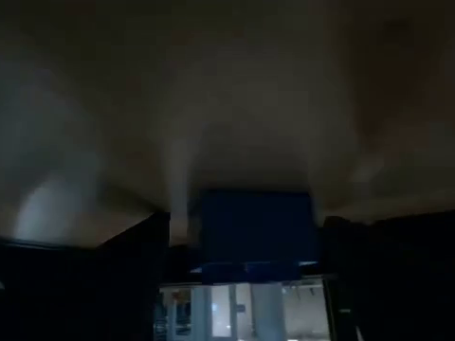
[request] Robot, is the blue block seen at (255,232) under 5cm from your finger tips? Return a boolean.
[reply] true
